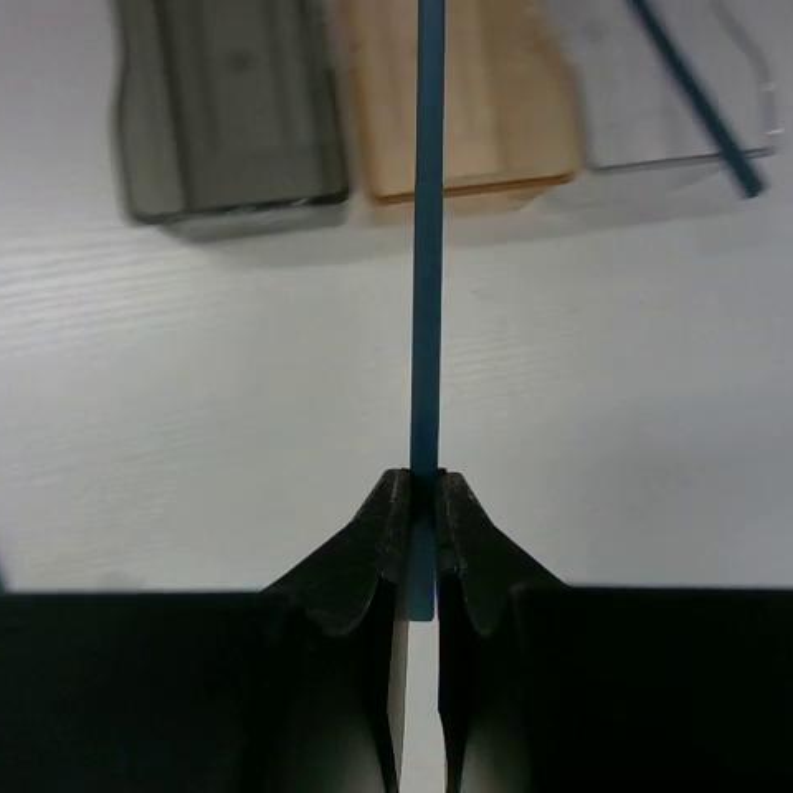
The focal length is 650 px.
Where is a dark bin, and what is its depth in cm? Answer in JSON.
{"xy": [230, 116], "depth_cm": 28.5}
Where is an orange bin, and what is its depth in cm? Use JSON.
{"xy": [503, 99], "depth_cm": 29.8}
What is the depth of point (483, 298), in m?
0.30
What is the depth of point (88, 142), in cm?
27.9
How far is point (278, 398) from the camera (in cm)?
29.5
